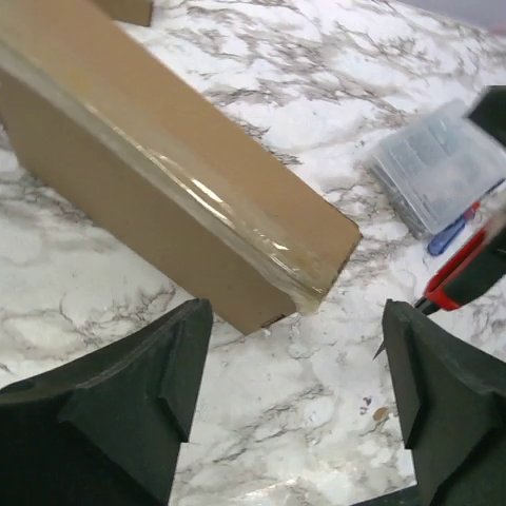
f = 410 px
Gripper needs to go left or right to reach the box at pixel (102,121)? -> The box at pixel (102,121)? left.
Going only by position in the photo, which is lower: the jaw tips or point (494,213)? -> The jaw tips are lower in the photo.
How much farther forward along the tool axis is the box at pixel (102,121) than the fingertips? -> About 0.125 m.
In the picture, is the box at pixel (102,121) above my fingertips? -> Yes.
